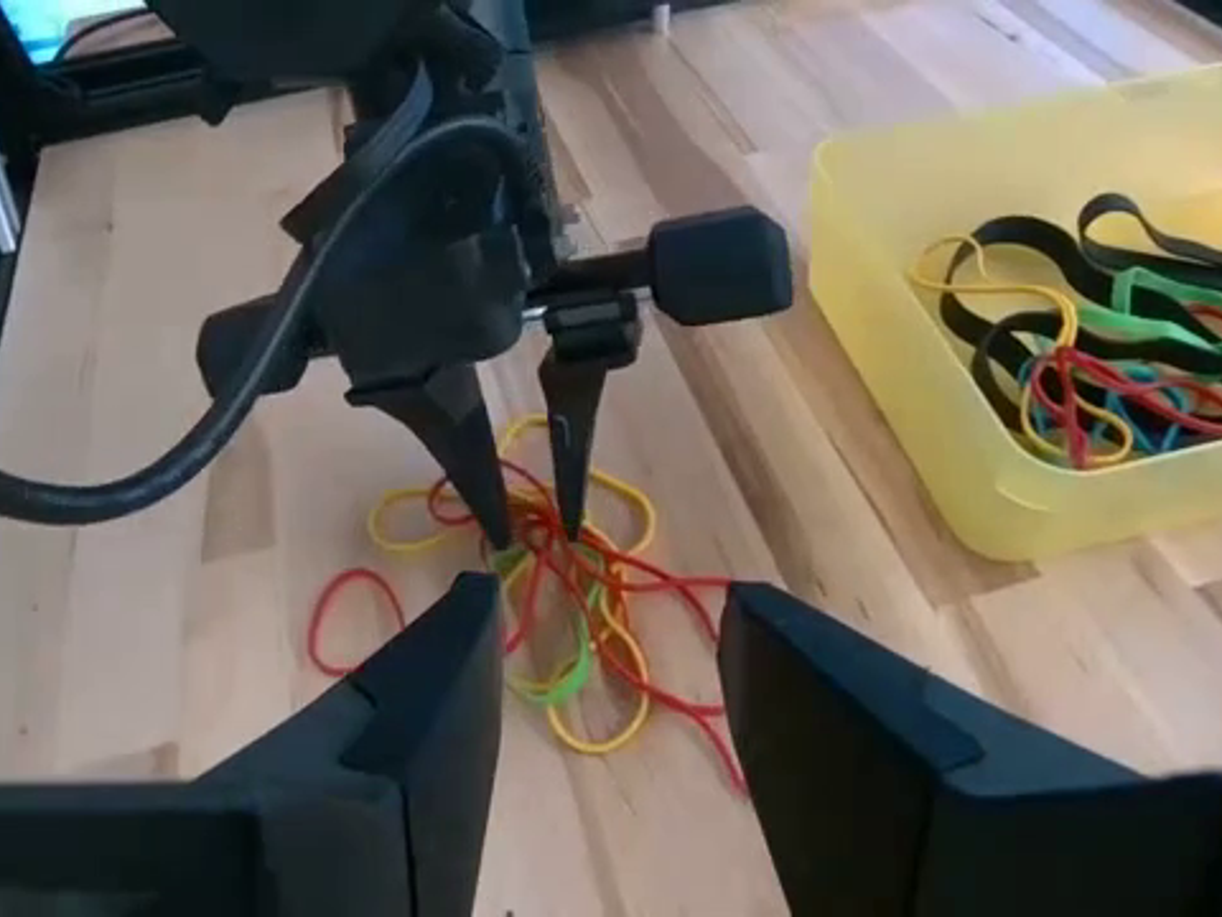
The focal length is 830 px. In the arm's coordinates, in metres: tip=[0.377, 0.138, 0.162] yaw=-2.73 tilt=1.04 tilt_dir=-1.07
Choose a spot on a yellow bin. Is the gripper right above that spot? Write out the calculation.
Yellow bin: at (1062, 334)
Going straight down, the gripper lands at: (660, 883)
Gap right in the picture ≈ 0.170 m
Gap up in the picture ≈ 0.181 m
Picture right, in the arm's axes = (cos(yaw), sin(yaw)) = (cos(-2.73), sin(-2.73)) = (-0.916, -0.400)
Picture up, in the arm's axes = (-sin(yaw), cos(yaw)) = (0.400, -0.916)
Move = gap right × picture right + gap up × picture up = 0.170 × (-0.916, -0.400) + 0.181 × (0.400, -0.916) = (-0.083, -0.234) m
Target = tip + move = (0.377, 0.138) + (-0.083, -0.234) = (0.294, -0.096) m
Distance to move = √((-0.083)² + (-0.234)²) = 0.248 m
Lined up (within 0.02 m)? 0.248 ≥ 0.02, so no
